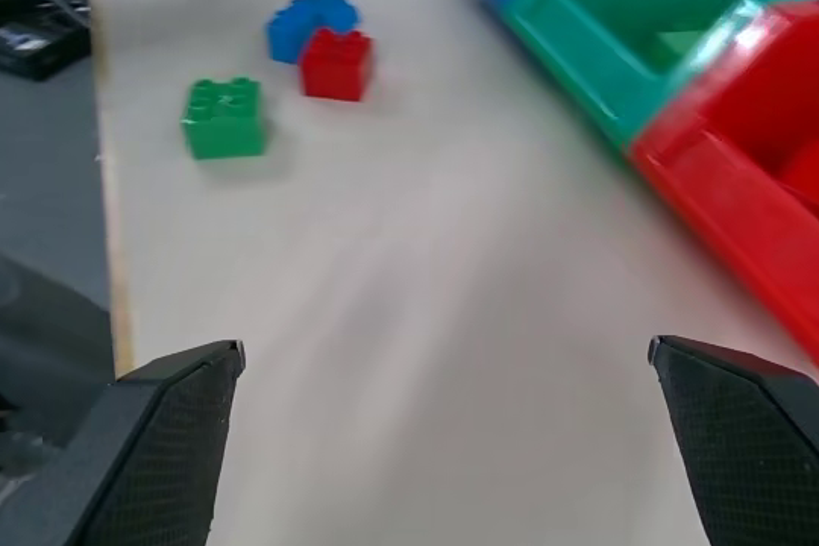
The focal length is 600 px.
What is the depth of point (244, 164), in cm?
26.6
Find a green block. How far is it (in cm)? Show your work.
Location: (223, 122)
Endpoints: (182, 120), (261, 115)
Size in the image = sqrt((261 - 182)**2 + (120 - 115)**2) = 79 px
Real size ~ 3.3 cm
Distance = focal length * real size / size in the image = 600 * 3.3 / 79 = 25.1 cm
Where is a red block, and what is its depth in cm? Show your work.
Location: (334, 61)
Endpoints: (299, 60), (370, 67)
Size in the image = sqrt((370 - 299)**2 + (67 - 60)**2) = 71 px
Real size ~ 3.4 cm
Distance = focal length * real size / size in the image = 600 * 3.4 / 71 = 28.7 cm
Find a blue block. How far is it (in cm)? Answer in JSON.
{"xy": [320, 8], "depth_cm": 33.3}
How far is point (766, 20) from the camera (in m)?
0.204
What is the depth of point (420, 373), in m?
0.198
